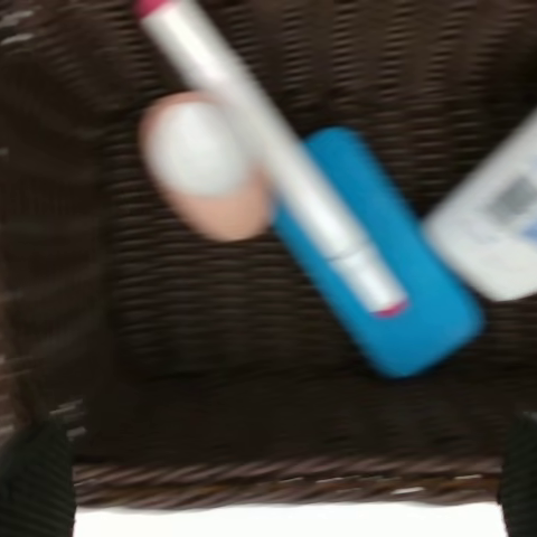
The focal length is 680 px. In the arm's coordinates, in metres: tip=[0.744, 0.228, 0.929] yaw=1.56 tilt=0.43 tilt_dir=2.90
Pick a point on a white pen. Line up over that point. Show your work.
White pen: pixel (180, 28)
Going straight down, the gripper lands at: (232, 346)
Error right in the picture ≈ -0.020 m
Error up in the picture ≈ 0.125 m
Picture right, in the arm's axes = (cos(yaw), sin(yaw)) = (cos(1.56), sin(1.56)) = (0.011, 1.000)
Picture up, in the arm's axes = (-sin(yaw), cos(yaw)) = (-1.000, 0.011)
Move = error right * picture right + error up * picture up = -0.020 * (0.011, 1.000) + 0.125 * (-1.000, 0.011) = (-0.125, -0.019) m
New position = tip + move = (0.744, 0.228) + (-0.125, -0.019) = (0.619, 0.209) m
Length of the move = sqrt((-0.125)^2 + (-0.019)^2) = 0.126 m
Lined up to begin with (within 0.02 m)? 0.126 >= 0.02, so no
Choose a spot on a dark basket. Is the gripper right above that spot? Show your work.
Dark basket: pixel (206, 383)
Going straight down, the gripper lands at: (232, 346)
Error right in the picture ≈ -0.011 m
Error up in the picture ≈ -0.015 m
Picture right, in the arm's axes = (cos(yaw), sin(yaw)) = (cos(1.56), sin(1.56)) = (0.011, 1.000)
Picture up, in the arm's axes = (-sin(yaw), cos(yaw)) = (-1.000, 0.011)
Move = error right * picture right + error up * picture up = -0.011 * (0.011, 1.000) + (-0.015) * (-1.000, 0.011) = (0.015, -0.011) m
New position = tip + move = (0.744, 0.228) + (0.015, -0.011) = (0.759, 0.217) m
Length of the move = sqrt(0.015^2 + (-0.011)^2) = 0.019 m
Lined up (within 0.02 m)? 0.019 < 0.02, so yes
